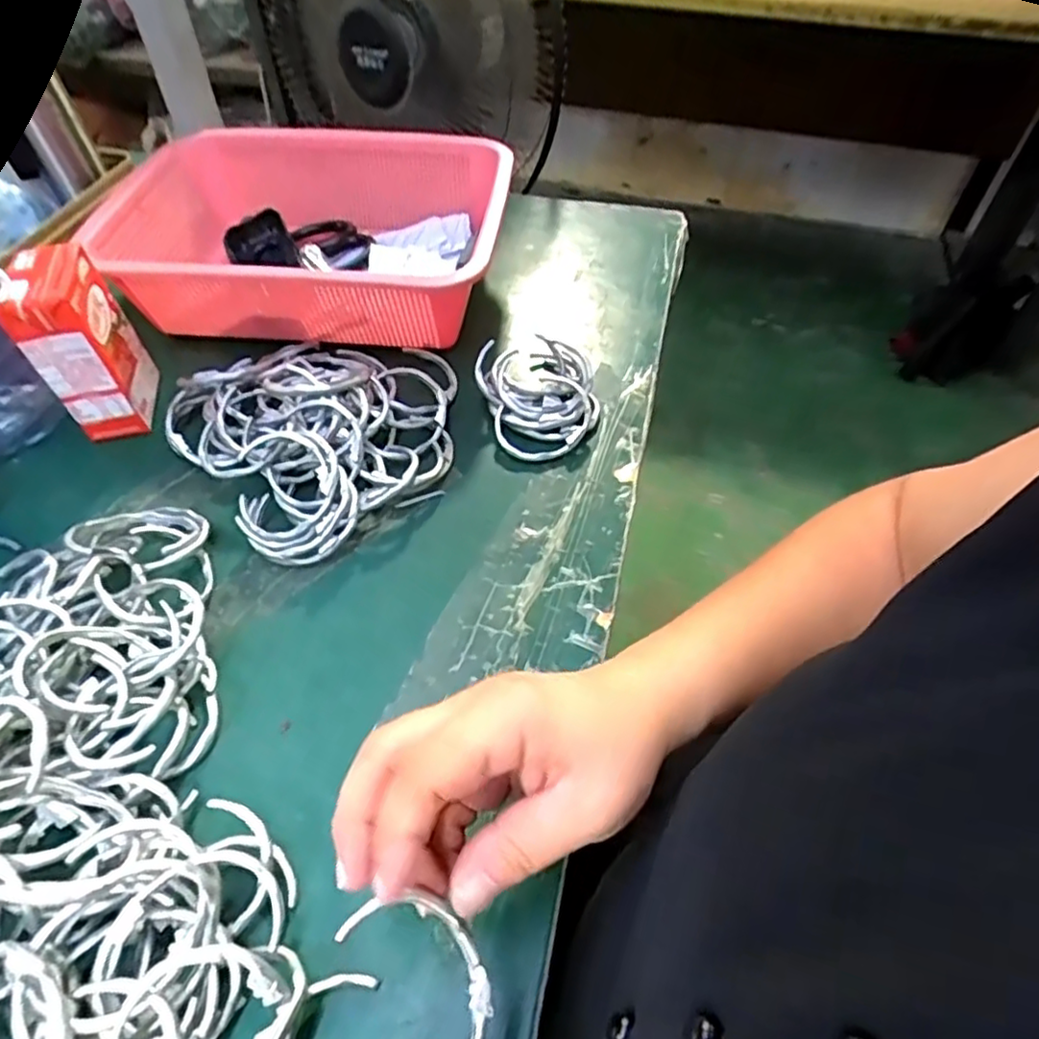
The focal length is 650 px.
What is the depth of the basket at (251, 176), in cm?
53.0
